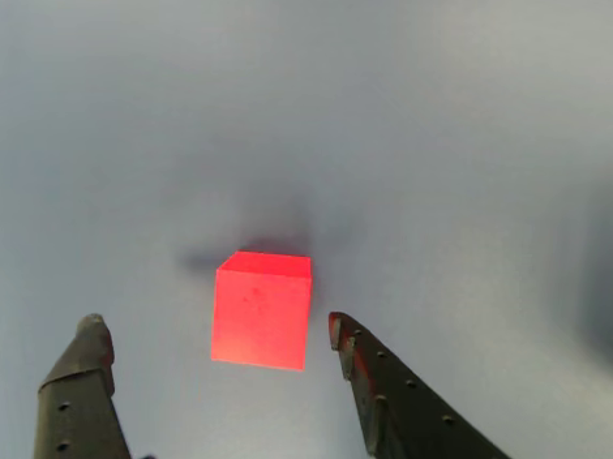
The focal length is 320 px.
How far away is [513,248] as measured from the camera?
178 millimetres

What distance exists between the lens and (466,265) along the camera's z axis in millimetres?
177

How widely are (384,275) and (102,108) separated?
0.546 feet

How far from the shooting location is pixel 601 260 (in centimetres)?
18.3

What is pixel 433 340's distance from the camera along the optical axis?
0.591 feet

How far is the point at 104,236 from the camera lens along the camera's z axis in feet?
0.513

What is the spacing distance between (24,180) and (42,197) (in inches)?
0.49

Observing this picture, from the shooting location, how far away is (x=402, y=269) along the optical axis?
0.570ft

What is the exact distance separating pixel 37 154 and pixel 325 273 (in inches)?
6.27

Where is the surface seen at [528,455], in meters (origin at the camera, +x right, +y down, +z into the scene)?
(0.120, 0.123, 0.193)

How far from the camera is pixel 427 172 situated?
16.9 centimetres

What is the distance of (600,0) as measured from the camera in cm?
16.5

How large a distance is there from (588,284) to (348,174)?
139 millimetres

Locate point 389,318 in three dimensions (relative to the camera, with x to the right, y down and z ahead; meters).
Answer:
(0.042, 0.047, 0.176)

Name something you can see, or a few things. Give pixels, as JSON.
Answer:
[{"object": "red cube", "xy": [260, 308]}]
